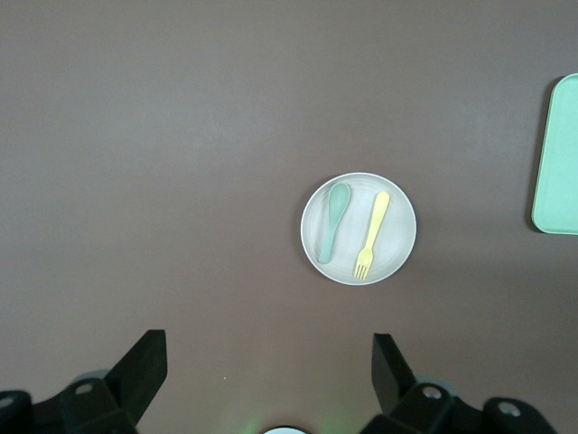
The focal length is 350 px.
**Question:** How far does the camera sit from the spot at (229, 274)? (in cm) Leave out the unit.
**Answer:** 65.3

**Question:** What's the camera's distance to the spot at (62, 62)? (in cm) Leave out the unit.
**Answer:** 60.8

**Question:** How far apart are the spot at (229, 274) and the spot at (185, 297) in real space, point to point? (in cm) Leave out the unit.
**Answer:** 9.8

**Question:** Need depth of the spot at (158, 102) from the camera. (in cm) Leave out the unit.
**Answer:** 61.2

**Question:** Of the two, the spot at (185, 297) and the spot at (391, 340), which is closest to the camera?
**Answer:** spot at (391, 340)

